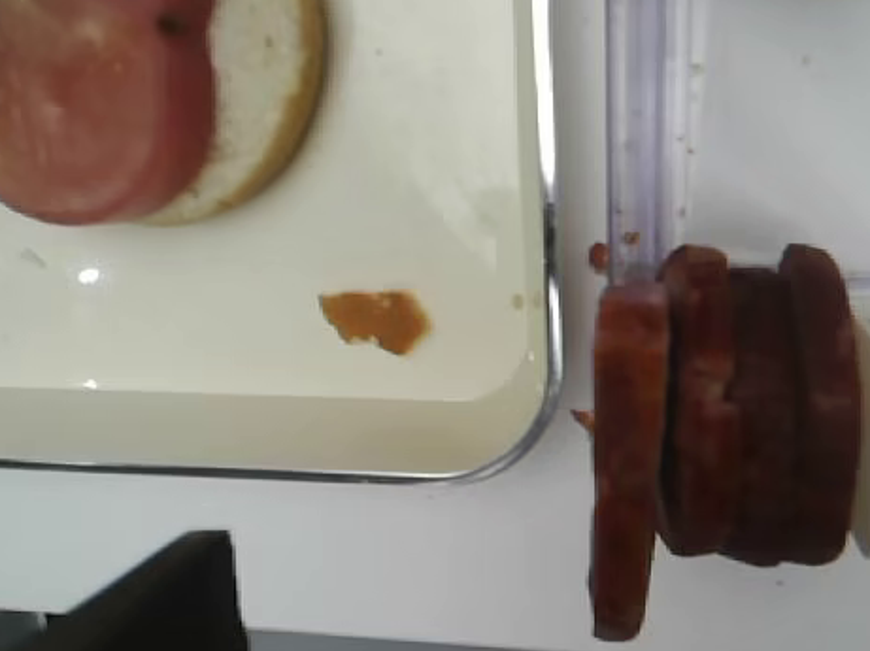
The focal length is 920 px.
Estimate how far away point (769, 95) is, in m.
0.194
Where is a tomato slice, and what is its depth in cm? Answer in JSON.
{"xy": [87, 82], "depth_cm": 18.6}
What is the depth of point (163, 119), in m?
0.186
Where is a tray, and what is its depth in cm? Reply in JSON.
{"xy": [125, 346], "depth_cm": 23.1}
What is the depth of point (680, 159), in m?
0.200
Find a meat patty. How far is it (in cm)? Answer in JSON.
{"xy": [633, 312], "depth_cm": 15.0}
